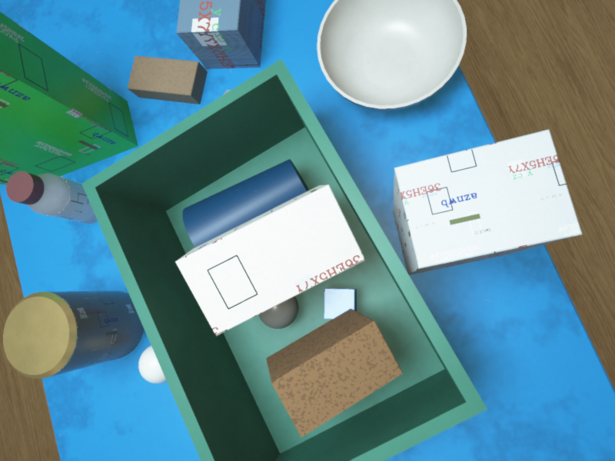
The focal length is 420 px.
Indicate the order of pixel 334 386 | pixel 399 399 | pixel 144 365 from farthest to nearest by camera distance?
pixel 144 365
pixel 399 399
pixel 334 386

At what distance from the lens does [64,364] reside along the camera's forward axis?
0.360 meters

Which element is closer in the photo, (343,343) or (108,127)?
(343,343)

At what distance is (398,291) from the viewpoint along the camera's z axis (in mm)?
416

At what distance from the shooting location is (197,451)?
31.5 cm

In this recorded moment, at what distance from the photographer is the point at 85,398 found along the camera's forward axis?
0.468 metres

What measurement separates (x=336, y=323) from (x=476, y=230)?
0.163 meters

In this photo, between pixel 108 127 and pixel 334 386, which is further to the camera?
pixel 108 127

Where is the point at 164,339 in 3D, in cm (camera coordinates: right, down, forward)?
(-11.3, 8.7, 33.6)

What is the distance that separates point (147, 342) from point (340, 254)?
26.3 cm

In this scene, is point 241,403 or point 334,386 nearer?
point 334,386

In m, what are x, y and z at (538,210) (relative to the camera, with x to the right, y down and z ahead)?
(0.133, -0.012, 0.245)

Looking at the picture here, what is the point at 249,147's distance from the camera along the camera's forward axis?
434 mm

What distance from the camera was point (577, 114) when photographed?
50.49 inches

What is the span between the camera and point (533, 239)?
244 mm

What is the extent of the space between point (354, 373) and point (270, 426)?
15.4 cm

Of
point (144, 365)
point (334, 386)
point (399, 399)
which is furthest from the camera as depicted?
point (144, 365)

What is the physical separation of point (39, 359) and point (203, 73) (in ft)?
1.085

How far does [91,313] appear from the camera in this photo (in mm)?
386

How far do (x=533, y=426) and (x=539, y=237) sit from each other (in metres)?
0.232

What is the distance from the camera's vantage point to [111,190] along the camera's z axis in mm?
378

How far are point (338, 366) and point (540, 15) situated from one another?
147.1 cm

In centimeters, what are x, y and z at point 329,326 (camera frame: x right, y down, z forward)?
(1.9, 8.4, 37.3)
